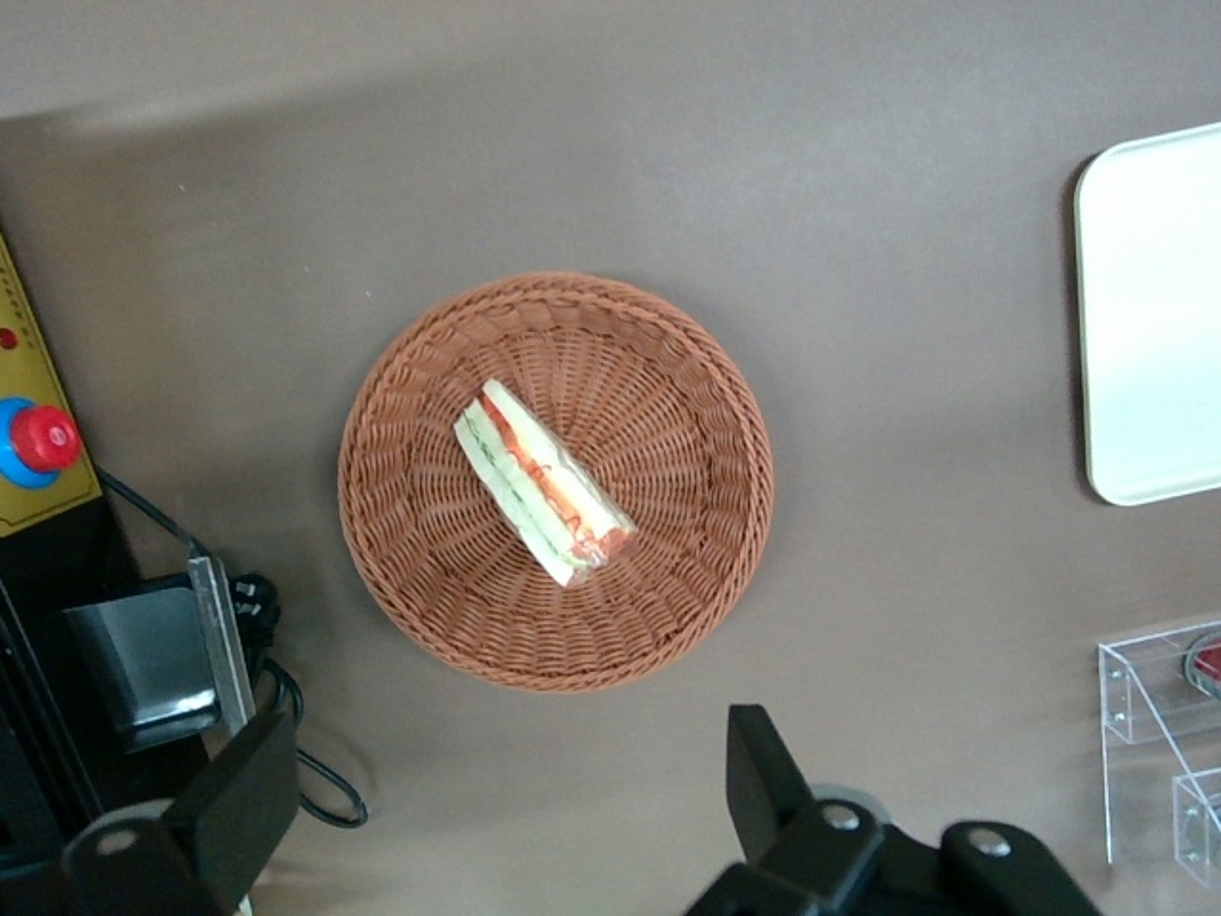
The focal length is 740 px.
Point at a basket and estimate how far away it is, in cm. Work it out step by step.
Pixel: (668, 611)
Edges: (338, 482), (773, 482)
Apparent size = 773 - 338 = 435 px
Real size ≈ 29.3 cm
Distance from the camera = focal length * real size / apparent size = 740 * 29.3 / 435 = 49.8 cm
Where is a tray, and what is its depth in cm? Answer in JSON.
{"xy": [1155, 325], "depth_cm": 54.3}
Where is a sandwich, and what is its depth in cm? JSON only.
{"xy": [544, 483], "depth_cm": 45.5}
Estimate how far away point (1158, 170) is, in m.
0.517
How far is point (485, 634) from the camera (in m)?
0.548
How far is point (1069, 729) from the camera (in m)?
0.625
